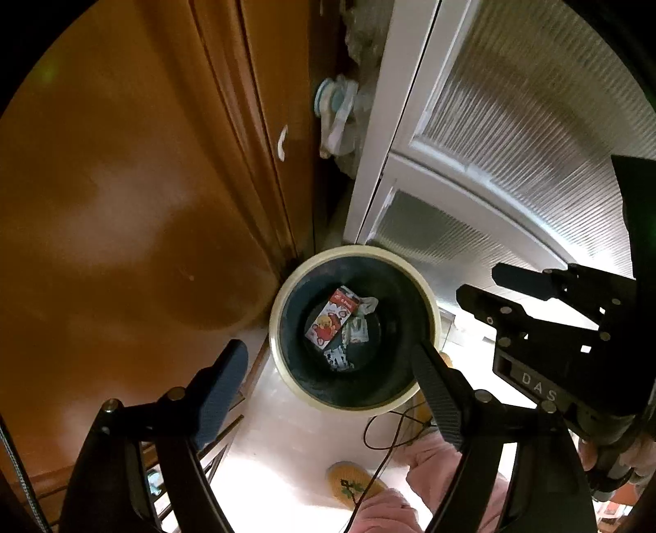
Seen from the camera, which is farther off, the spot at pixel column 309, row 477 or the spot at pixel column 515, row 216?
the spot at pixel column 309, row 477
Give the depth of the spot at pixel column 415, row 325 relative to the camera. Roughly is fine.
39 centimeters
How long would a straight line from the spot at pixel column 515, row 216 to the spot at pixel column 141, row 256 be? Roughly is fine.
24 centimeters
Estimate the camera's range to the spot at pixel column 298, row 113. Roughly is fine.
15 centimeters
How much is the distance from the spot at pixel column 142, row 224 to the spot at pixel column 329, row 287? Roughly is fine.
41 centimeters
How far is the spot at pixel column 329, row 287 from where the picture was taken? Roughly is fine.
48 centimeters
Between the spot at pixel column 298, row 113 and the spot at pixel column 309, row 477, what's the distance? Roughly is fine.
69 centimeters
